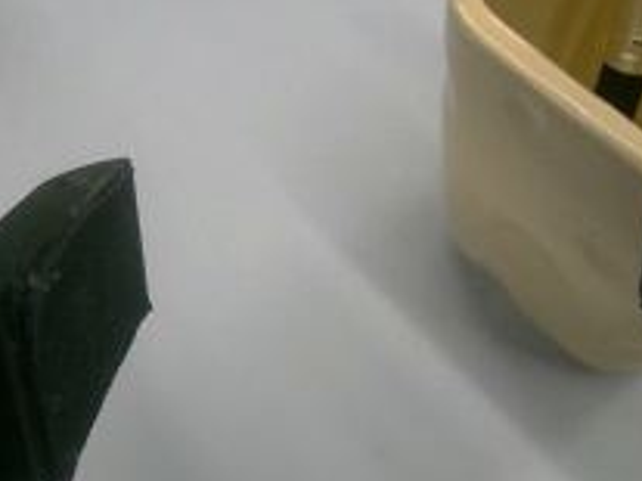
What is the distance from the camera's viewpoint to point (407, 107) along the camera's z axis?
0.829 feet

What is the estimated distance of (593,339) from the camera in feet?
0.587

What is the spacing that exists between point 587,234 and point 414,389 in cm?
9.0

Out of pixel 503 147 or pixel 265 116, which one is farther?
pixel 265 116

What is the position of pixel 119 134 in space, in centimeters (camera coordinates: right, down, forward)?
(-7.9, -4.2, 26.8)

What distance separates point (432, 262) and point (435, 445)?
59 millimetres

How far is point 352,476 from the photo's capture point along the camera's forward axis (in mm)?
203

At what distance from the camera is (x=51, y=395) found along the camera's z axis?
0.074 m

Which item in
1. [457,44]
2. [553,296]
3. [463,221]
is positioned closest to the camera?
[457,44]

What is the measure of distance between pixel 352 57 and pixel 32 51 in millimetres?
140

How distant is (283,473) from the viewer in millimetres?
207

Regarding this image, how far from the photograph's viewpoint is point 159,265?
0.243 meters

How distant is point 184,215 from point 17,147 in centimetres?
8.1

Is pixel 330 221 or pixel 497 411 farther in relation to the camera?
pixel 330 221

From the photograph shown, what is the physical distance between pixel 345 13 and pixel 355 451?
172 mm

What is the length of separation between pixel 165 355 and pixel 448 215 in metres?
0.104

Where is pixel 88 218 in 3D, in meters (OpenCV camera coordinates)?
(-0.028, -0.003, 0.084)

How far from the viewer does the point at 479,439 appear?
0.201 metres

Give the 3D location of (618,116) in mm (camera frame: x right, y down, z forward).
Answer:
(51, -21, 113)

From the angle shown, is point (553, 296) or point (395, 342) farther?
point (395, 342)

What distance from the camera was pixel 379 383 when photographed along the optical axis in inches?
8.38

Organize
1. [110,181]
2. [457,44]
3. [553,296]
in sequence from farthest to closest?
[553,296]
[457,44]
[110,181]

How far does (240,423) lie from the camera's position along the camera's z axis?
0.706ft
